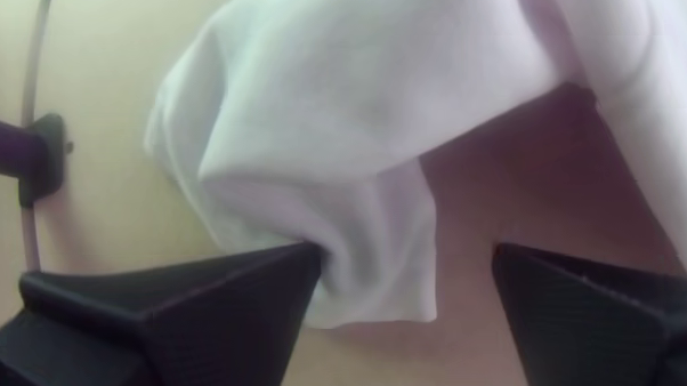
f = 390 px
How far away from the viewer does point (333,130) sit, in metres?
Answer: Roughly 0.093 m.
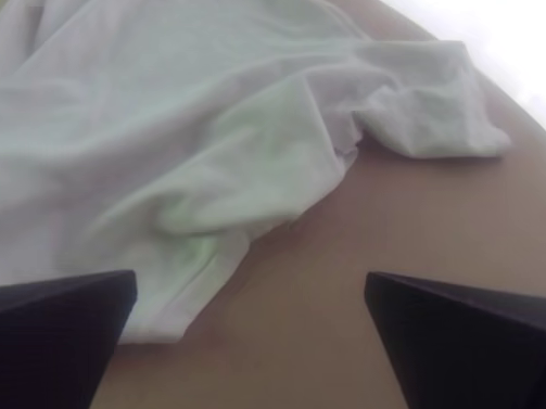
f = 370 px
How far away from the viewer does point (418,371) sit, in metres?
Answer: Roughly 0.080 m.
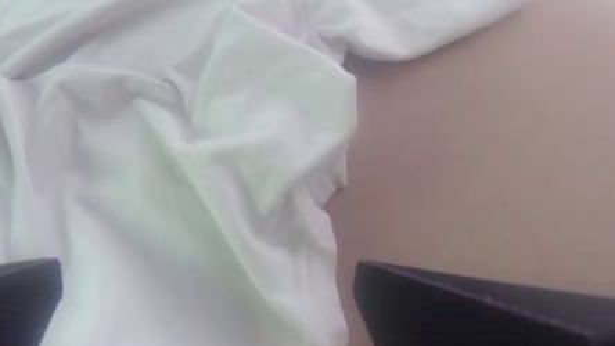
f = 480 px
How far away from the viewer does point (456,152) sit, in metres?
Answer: Roughly 0.353 m.
